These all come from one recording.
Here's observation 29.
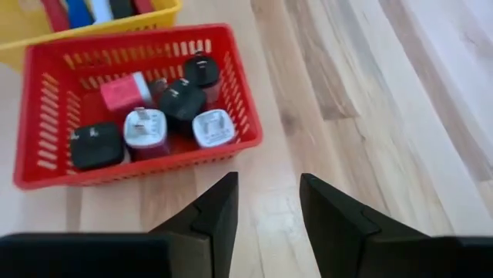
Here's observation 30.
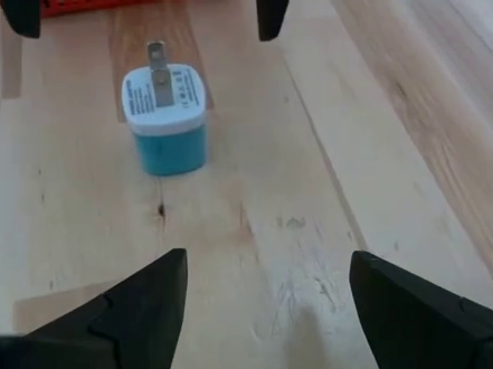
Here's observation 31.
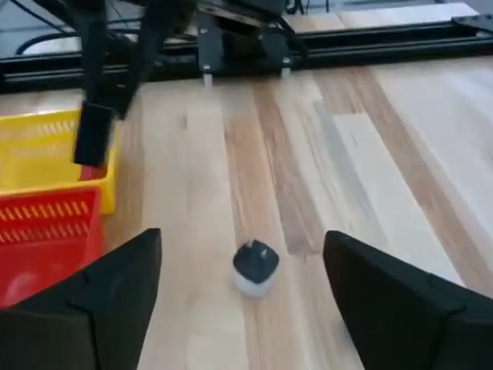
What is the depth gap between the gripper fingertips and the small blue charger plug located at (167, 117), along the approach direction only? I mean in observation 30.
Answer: Approx. 3.5 centimetres.
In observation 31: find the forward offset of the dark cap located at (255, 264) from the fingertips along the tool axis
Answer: 11.2 centimetres forward.
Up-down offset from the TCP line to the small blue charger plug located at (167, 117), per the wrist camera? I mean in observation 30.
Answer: Should be 3.9 centimetres up.
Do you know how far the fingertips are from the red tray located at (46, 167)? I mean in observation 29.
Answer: approx 15.6 centimetres
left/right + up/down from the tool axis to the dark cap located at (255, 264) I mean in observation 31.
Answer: 1.9 centimetres to the right and 8.2 centimetres down.
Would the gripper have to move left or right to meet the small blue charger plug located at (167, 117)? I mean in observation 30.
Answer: Looks like left.
